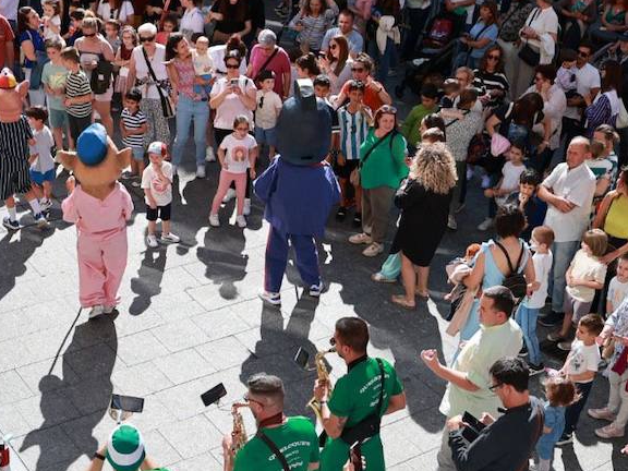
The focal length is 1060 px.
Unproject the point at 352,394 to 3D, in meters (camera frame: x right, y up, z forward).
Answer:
(0.22, -0.89, 5.90)

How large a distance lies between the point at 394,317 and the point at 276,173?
1.64 metres

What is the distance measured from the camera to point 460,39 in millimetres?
13384

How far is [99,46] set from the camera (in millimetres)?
11429

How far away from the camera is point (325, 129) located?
9116 millimetres

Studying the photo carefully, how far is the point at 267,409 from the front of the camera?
5393 millimetres

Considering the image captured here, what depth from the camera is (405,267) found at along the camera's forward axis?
936 cm

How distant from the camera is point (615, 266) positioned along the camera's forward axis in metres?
9.44

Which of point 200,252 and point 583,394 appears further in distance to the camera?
point 200,252

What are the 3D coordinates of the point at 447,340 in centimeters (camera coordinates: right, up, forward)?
(115, -91, 909)

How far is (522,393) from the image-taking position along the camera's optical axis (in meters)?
5.64

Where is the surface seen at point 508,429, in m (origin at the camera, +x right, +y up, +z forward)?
(1.04, -1.04, 5.64)

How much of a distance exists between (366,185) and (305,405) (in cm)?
284

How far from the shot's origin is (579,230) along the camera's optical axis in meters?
9.20

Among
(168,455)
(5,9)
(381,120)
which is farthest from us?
(5,9)

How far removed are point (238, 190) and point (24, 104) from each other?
2.39 m

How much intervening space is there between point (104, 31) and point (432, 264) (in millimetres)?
4617

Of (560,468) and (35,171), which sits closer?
(560,468)

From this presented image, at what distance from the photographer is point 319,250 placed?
10.5 metres

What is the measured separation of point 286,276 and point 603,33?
755 cm

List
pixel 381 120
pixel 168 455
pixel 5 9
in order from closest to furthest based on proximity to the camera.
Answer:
pixel 168 455
pixel 381 120
pixel 5 9

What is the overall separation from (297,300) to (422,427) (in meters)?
2.01
